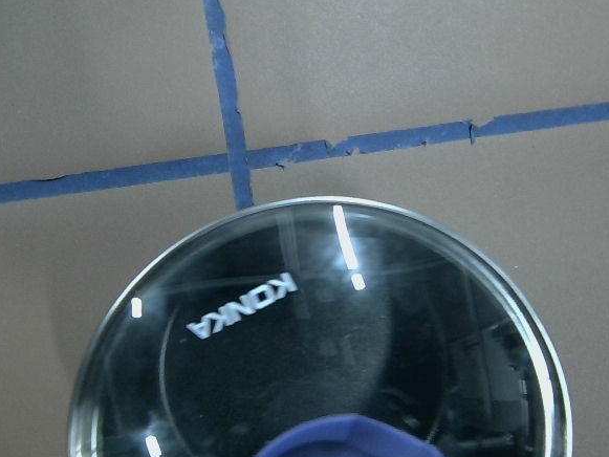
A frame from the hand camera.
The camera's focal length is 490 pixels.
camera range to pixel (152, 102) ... 25.4 centimetres
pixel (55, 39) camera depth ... 25.1 centimetres
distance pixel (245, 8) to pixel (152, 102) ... 6.9 centimetres
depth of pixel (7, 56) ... 25.0 centimetres
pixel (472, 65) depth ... 26.2 centimetres
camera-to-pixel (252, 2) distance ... 25.6 centimetres
